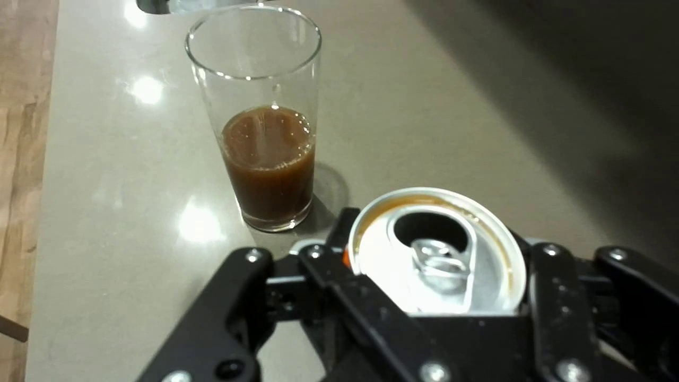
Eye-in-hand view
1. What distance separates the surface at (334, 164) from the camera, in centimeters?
Looks like 36.9cm.
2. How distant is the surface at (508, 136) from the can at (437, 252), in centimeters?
roughly 30.7cm
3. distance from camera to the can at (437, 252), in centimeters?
I'd estimate 14.4cm.
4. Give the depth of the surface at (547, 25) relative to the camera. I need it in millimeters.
Depth: 544mm.
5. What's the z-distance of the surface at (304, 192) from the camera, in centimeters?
Roughly 29.9cm.
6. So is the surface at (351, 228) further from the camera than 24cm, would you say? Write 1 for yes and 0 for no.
0
